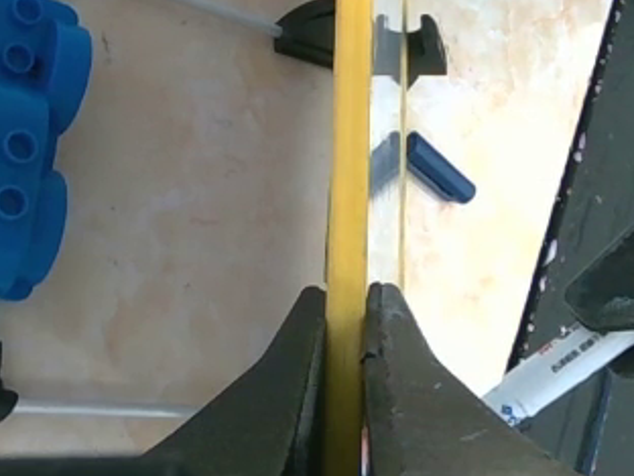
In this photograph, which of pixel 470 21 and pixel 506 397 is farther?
pixel 470 21

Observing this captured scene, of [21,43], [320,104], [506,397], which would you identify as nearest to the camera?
[506,397]

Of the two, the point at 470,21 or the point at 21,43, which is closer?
the point at 21,43

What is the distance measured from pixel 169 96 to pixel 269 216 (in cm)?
5.9

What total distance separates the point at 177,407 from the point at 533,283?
199 millimetres

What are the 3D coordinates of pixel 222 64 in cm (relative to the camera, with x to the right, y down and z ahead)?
(-3.6, -6.6, 33.4)

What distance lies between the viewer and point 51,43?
10.50 inches

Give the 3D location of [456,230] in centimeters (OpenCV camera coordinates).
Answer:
(6.4, -0.4, 39.9)

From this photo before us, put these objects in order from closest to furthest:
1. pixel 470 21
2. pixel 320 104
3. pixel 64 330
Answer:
pixel 64 330, pixel 320 104, pixel 470 21

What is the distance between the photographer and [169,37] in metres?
0.321

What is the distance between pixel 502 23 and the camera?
43.7cm

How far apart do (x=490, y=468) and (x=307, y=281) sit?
0.877 feet

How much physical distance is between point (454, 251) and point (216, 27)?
0.480 feet

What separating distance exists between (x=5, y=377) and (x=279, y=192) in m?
0.122

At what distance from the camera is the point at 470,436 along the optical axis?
88 millimetres

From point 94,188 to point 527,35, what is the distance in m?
0.252

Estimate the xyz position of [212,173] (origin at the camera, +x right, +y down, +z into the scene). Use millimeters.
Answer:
(-39, -24, 326)

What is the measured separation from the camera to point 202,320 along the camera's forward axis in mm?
317

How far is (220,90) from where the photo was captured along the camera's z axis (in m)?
0.332

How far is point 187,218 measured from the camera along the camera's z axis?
1.044ft

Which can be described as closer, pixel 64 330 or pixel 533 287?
pixel 64 330

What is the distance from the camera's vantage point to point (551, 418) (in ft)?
1.374

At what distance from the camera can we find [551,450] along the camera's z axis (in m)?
0.417
